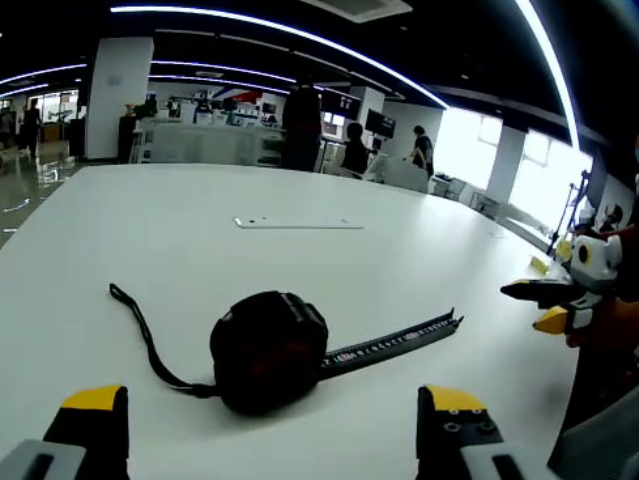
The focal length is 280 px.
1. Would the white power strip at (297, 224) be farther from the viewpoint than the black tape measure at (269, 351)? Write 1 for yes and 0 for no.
1
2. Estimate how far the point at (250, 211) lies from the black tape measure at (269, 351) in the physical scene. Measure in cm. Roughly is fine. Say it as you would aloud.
Forty-four centimetres
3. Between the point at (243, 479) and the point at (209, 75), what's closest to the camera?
The point at (243, 479)
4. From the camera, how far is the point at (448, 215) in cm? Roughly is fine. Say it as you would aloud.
One hundred seventeen centimetres
